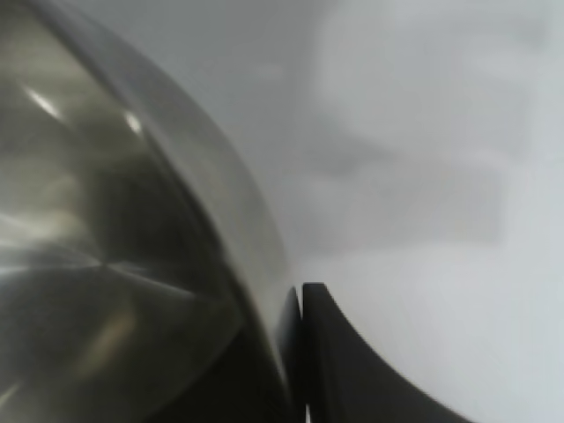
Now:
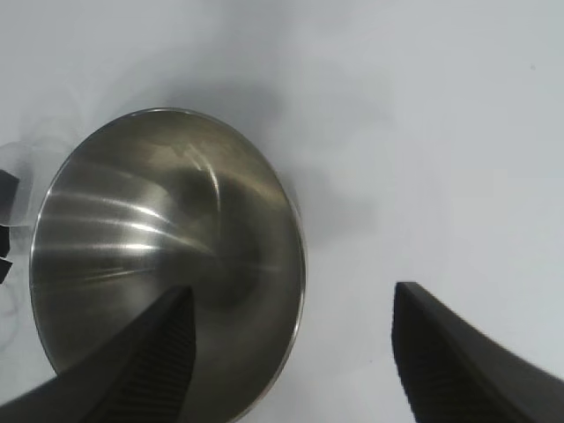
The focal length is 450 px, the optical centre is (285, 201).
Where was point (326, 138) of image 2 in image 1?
out of view
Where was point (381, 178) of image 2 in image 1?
out of view
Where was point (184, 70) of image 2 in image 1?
out of view
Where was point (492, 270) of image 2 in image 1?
out of view
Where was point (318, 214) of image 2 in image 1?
[394, 167]
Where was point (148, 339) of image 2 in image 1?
on the gripper
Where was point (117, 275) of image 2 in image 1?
out of view
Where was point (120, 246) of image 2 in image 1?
out of view
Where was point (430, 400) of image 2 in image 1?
on the gripper
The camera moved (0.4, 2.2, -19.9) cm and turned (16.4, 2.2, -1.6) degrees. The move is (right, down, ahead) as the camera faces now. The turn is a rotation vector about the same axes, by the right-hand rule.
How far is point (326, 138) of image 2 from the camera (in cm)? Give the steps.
Same point in image 1: out of view, so can't triangulate
Depth ~ 35.0 cm
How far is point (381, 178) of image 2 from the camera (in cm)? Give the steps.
Same point in image 1: out of view, so can't triangulate
Depth ~ 33.4 cm
